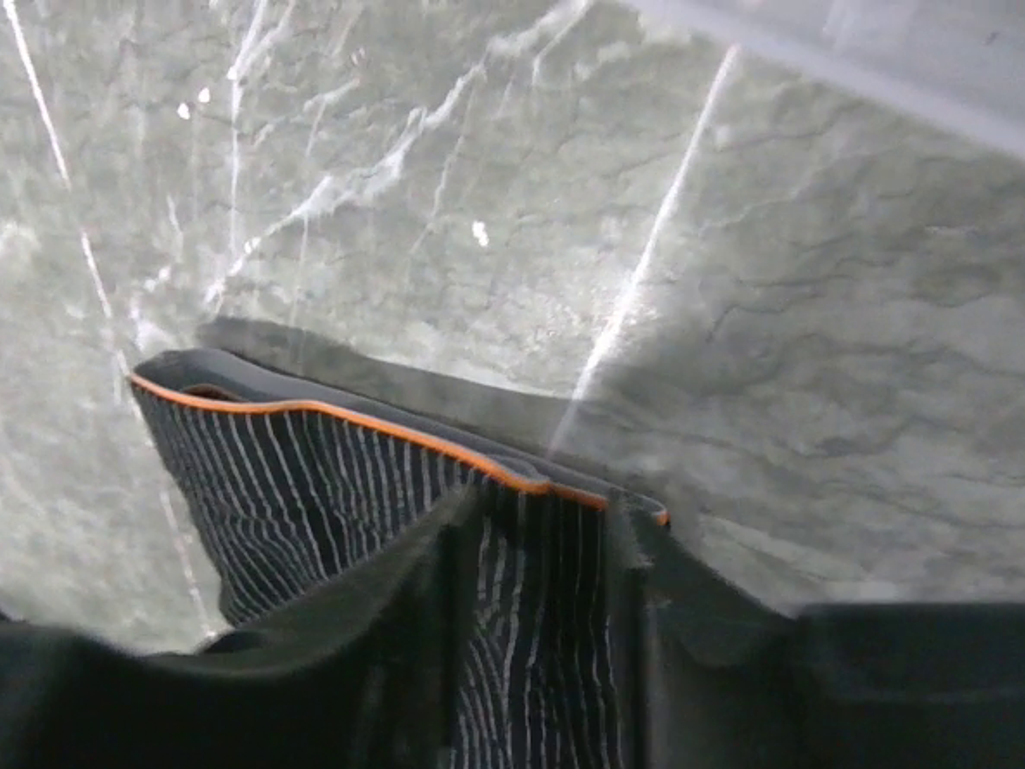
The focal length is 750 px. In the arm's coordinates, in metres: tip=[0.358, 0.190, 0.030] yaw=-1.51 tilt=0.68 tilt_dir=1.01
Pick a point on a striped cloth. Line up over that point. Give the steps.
Striped cloth: pixel (308, 476)
Going straight down, the gripper lands at: (593, 464)
Error right in the image ≈ -0.076 m
Error up in the image ≈ -0.020 m
Image right, in the arm's axes = (cos(yaw), sin(yaw)) = (cos(-1.51), sin(-1.51)) = (0.061, -0.998)
Image up, in the arm's axes = (-sin(yaw), cos(yaw)) = (0.998, 0.061)
Move = error right × image right + error up × image up = -0.076 × (0.061, -0.998) + (-0.020) × (0.998, 0.061) = (-0.025, 0.075) m
Goal = tip + move = (0.358, 0.190) + (-0.025, 0.075) = (0.333, 0.265) m
Distance to move = √((-0.025)² + 0.075²) = 0.079 m
Lined up to begin with (within 0.02 m)? 0.079 ≥ 0.02, so no
